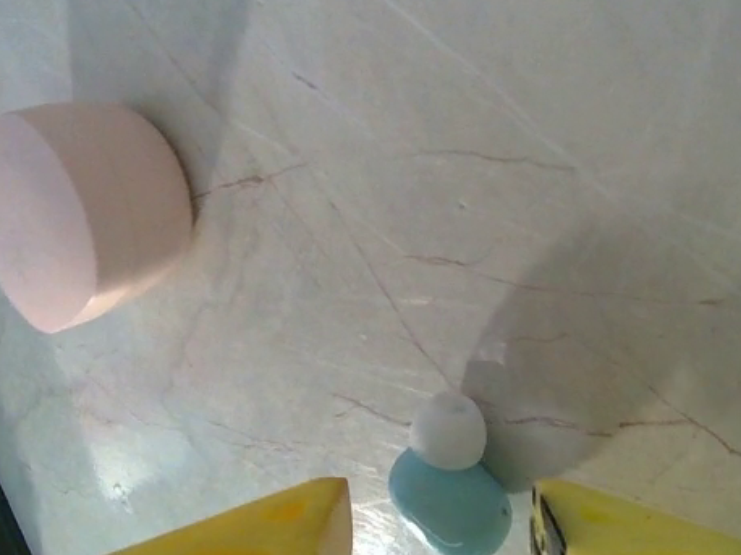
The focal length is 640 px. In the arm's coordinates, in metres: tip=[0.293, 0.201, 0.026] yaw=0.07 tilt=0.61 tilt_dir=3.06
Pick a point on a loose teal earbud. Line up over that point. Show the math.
Loose teal earbud: pixel (452, 505)
Spot straight below the gripper: (479, 471)
Gap right in the image ≈ -0.002 m
Gap up in the image ≈ -0.005 m
Image right, in the arm's axes = (cos(yaw), sin(yaw)) = (cos(0.07), sin(0.07)) = (0.998, 0.070)
Image up, in the arm's axes = (-sin(yaw), cos(yaw)) = (-0.070, 0.998)
Move = gap right × image right + gap up × image up = -0.002 × (0.998, 0.070) + (-0.005) × (-0.070, 0.998) = (-0.002, -0.005) m
Target = tip + move = (0.293, 0.201) + (-0.002, -0.005) = (0.291, 0.196) m
Length of the move = √((-0.002)² + (-0.005)²) = 0.005 m
Lined up to begin with (within 0.02 m)? 0.005 < 0.02, so yes
